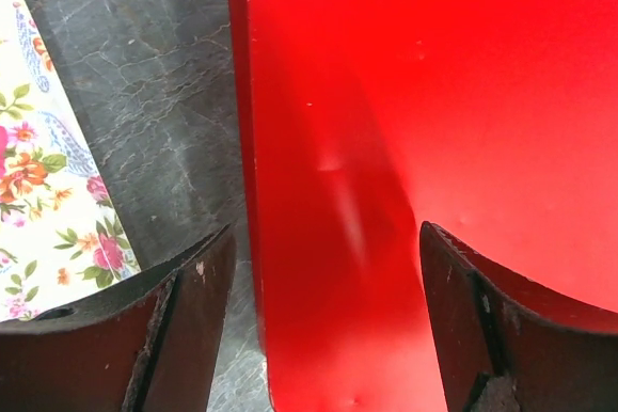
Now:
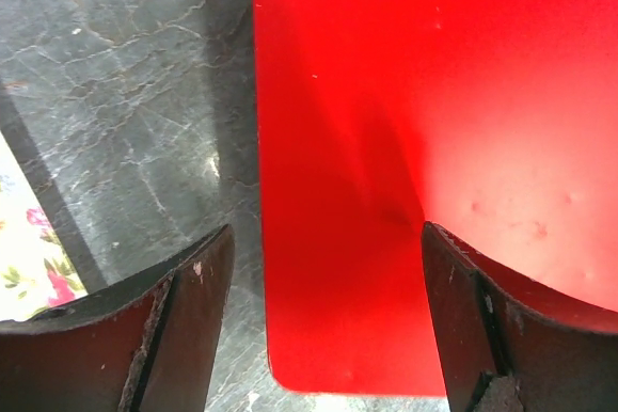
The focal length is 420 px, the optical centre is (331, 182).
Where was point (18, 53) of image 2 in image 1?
[86, 57]
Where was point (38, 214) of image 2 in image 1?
[98, 181]
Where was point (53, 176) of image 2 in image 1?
[107, 157]
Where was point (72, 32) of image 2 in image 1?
[128, 42]
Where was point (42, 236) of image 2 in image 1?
[99, 201]
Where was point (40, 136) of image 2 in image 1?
[98, 123]
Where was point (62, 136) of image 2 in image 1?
[115, 124]
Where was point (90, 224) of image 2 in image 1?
[133, 199]
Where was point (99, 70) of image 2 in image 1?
[147, 73]
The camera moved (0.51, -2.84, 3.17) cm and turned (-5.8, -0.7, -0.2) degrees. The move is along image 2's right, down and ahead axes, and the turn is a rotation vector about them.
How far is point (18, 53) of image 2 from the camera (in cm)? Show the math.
Match in image 1: (86, 57)
Lens distortion: small
Corrected for the turn = (86, 57) rotated by (5.8, 0.7, 0.2) degrees = (85, 9)
Shift in x = 85 - 18 = 67 px
Pixels from centre = 85 - 331 = -246 px
Depth = (focal length × move right - pixels from centre × move ahead) / shift = (420 × 0.51 - (-246) × 3.17) / 67 = (214.2 - (-779.82)) / 67 = 994.02 / 67 = 14.8 cm
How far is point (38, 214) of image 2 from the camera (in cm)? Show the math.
Match in image 1: (98, 181)
Lens distortion: small
Corrected for the turn = (98, 181) rotated by (5.8, 0.7, 0.2) degrees = (103, 138)
Shift in y = 138 - 214 = -76 px
Pixels from centre = 138 - 182 = -44 px
Depth = (focal length × move down - pixels from centre × move ahead) / shift = (420 × (-2.84) - (-44) × 3.17) / (-76) = (-1192.8 - (-139.48)) / (-76) = -1053.32 / (-76) = 13.9 cm
